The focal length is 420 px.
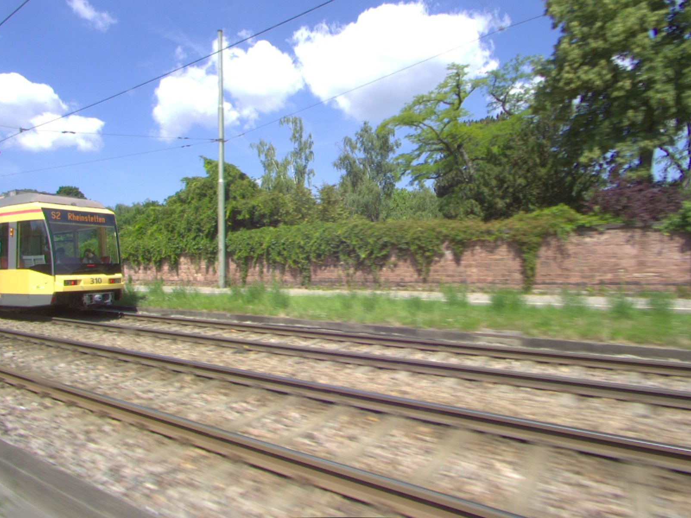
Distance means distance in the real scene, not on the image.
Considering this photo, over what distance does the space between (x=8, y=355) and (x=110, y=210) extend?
19.7 ft

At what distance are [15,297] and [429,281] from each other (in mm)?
12767

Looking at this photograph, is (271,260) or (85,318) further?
(271,260)

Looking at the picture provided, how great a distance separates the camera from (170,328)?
1011 centimetres

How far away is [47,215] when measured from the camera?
11.0 metres

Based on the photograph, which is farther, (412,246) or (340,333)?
(412,246)

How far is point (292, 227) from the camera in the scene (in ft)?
62.5

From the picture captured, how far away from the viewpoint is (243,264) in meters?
19.9

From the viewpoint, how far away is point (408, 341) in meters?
7.36

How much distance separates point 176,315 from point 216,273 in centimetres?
906

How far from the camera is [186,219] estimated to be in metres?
21.3

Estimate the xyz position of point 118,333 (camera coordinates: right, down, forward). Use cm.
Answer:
(-504, 158, 936)

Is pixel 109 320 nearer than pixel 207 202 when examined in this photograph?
Yes

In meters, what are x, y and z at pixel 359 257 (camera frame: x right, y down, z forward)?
(0.57, -0.04, 16.85)

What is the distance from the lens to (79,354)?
734cm

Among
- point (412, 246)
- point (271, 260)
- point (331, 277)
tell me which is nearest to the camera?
point (412, 246)

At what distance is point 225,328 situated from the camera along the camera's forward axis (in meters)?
9.99

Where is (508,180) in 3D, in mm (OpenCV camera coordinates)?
(8597, -3949, 22442)

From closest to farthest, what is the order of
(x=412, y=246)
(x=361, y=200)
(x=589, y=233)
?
(x=589, y=233)
(x=412, y=246)
(x=361, y=200)

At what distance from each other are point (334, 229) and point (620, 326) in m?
11.5

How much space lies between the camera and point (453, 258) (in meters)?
15.2

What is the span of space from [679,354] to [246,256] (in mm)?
16743

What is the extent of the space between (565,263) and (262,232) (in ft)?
40.4
